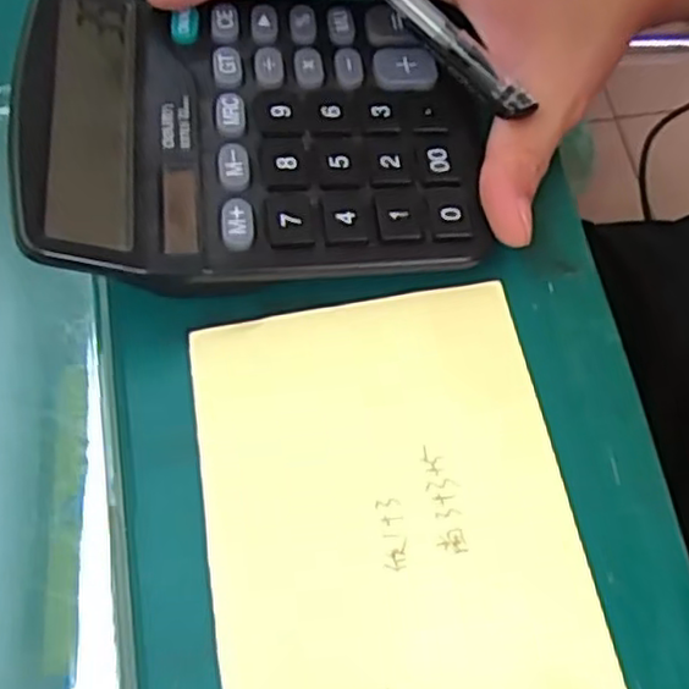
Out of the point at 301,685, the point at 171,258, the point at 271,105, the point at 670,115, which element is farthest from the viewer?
the point at 670,115

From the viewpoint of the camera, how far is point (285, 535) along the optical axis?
0.762 ft

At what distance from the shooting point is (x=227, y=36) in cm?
27.8

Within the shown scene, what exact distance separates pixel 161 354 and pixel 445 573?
0.11m

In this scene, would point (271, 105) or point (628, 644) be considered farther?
point (271, 105)

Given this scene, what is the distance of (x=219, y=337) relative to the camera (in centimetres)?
25.8

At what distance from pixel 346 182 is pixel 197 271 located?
57 mm

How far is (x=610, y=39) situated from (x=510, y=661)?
20.3 cm

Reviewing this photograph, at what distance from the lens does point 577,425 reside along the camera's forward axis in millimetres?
244

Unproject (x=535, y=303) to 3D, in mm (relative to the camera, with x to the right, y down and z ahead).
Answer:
(62, -14, 261)

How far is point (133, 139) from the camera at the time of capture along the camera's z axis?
253 millimetres

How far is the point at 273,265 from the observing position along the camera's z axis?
9.67 inches

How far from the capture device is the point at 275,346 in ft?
0.84

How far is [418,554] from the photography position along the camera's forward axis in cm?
23.0

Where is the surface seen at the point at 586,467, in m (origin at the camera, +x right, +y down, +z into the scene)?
(0.071, 0.036, 0.238)

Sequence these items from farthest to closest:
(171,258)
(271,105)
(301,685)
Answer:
(271,105) → (171,258) → (301,685)

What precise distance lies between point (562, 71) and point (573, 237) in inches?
2.22

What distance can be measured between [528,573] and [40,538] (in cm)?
14.9

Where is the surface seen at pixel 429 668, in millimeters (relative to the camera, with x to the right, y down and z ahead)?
(22, 84, 217)

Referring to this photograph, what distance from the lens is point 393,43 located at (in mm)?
287

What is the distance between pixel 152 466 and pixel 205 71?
132mm

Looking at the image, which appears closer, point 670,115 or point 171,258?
point 171,258

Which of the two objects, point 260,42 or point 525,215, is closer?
point 525,215
